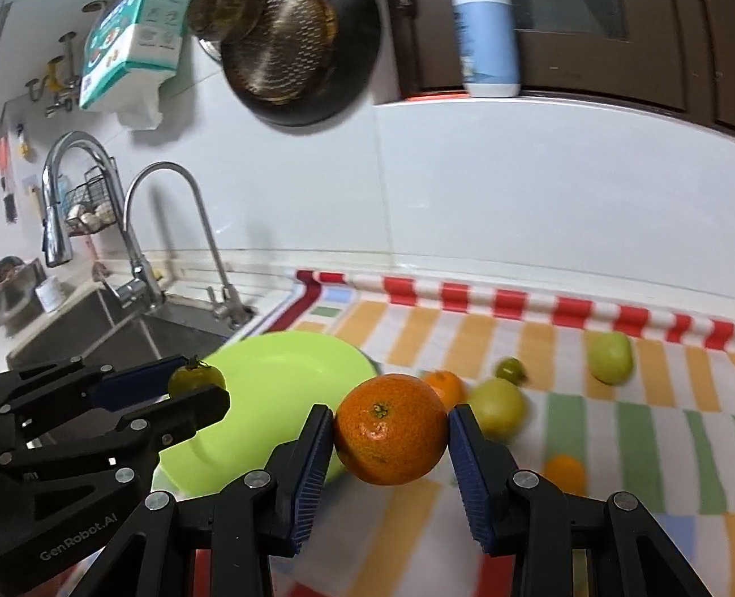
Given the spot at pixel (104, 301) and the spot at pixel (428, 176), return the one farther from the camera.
the spot at pixel (104, 301)

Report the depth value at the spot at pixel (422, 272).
42 cm

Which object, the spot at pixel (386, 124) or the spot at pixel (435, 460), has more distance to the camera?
the spot at pixel (386, 124)

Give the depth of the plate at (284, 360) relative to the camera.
37 cm

